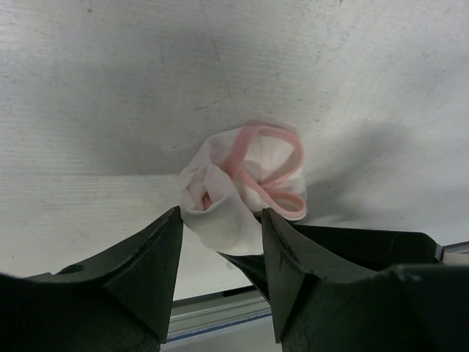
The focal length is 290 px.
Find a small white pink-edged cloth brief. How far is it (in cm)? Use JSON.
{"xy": [245, 171], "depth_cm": 17.7}
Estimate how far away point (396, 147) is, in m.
0.228
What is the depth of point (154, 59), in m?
0.121
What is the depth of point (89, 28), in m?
0.105
